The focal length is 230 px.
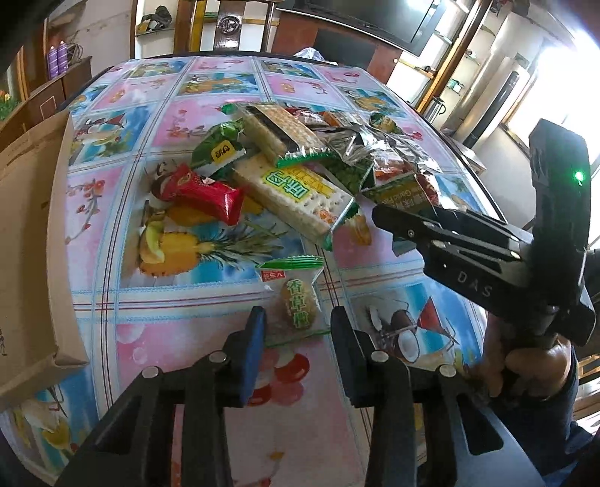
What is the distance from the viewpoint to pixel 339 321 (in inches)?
4.06

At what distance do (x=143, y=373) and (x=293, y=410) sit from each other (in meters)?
0.08

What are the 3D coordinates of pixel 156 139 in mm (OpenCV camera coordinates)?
(-149, -118, 186)

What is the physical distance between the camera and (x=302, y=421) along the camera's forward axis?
10.4 centimetres

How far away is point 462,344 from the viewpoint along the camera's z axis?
0.508ft

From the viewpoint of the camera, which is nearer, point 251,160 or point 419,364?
point 419,364

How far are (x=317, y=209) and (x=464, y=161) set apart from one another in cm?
41.3

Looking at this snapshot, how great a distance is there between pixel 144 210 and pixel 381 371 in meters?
0.18

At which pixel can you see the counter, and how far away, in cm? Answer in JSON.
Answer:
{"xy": [210, 90], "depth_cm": 26.6}

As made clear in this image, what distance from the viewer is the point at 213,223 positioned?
0.15 meters

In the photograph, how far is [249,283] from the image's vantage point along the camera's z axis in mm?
139

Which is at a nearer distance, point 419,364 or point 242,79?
point 419,364

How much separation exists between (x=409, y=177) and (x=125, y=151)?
272 millimetres

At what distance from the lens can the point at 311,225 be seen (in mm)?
152

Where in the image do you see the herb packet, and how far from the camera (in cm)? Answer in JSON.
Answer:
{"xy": [298, 300], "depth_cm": 11.9}

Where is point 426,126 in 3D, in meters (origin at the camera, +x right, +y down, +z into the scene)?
(0.267, -0.262, 0.375)

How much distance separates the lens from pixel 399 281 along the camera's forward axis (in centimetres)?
17.0

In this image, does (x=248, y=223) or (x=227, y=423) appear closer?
(x=227, y=423)

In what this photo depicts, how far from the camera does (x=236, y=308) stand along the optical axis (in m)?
0.13
